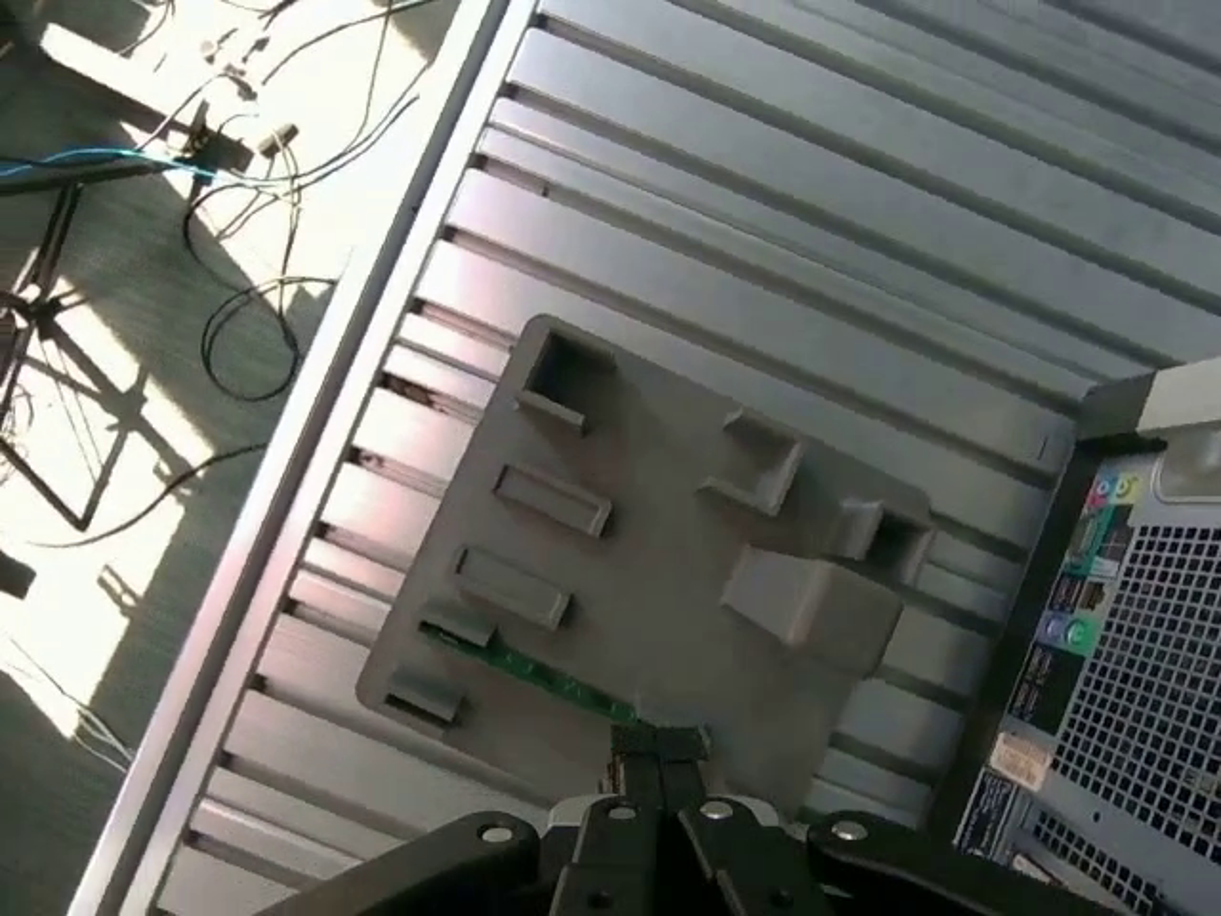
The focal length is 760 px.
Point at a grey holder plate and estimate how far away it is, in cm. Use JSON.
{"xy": [676, 552], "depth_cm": 36.4}
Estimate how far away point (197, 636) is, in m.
0.362
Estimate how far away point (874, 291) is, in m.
0.379
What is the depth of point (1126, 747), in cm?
28.3
